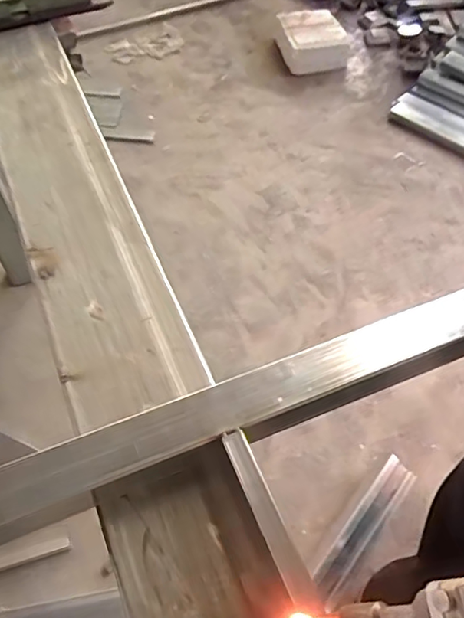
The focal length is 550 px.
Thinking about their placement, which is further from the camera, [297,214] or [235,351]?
[297,214]

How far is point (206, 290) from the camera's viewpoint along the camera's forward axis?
1.529 metres

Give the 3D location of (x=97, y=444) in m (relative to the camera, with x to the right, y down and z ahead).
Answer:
(-0.115, 0.116, 0.464)

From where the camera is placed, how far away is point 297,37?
2154 mm

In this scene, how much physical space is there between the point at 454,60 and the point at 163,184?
112.4 cm

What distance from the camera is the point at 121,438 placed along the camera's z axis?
1.535ft

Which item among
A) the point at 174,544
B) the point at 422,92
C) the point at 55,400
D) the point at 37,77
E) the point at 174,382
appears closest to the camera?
the point at 174,544

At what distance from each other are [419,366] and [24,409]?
105.1 cm

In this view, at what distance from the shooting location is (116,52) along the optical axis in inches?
90.12

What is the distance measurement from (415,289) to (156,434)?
3.989ft

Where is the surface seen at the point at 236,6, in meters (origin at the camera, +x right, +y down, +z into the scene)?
(0.018, -1.309, 2.465)

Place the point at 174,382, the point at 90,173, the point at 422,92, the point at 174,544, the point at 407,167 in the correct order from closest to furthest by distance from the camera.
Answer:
the point at 174,544 → the point at 174,382 → the point at 90,173 → the point at 407,167 → the point at 422,92

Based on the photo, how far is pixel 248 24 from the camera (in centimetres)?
232.6

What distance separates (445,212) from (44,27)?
1.229m

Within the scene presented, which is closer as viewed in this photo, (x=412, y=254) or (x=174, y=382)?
(x=174, y=382)

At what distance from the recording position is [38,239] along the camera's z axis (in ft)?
2.251

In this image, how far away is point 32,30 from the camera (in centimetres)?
95.8

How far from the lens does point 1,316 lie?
4.855 feet

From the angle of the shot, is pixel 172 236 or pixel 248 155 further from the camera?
pixel 248 155

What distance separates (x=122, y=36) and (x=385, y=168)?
1.287 meters

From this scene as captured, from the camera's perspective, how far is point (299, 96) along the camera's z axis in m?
2.088

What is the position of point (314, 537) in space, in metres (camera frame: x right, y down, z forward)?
(0.172, 0.474, 1.127)

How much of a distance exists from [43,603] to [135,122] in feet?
5.186
